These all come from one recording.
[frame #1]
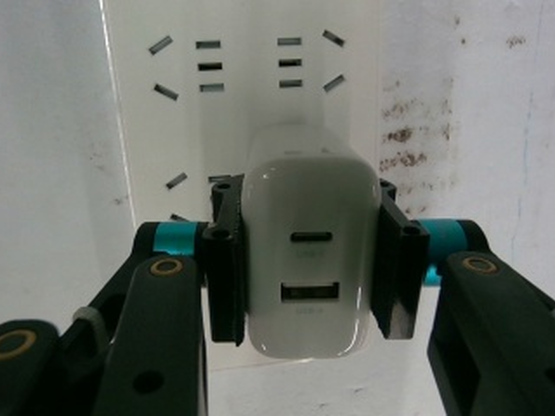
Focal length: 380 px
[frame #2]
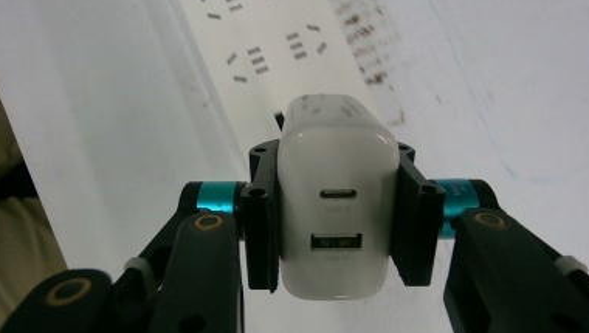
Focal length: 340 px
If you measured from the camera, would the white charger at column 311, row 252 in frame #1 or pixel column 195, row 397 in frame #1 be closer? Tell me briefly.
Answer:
That's pixel column 195, row 397 in frame #1.
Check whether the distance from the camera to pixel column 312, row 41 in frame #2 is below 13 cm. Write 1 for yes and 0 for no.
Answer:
0
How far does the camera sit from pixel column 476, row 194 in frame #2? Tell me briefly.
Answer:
I'd say 8.9 cm.
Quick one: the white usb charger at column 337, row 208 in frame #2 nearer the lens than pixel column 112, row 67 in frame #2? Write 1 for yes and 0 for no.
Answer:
1
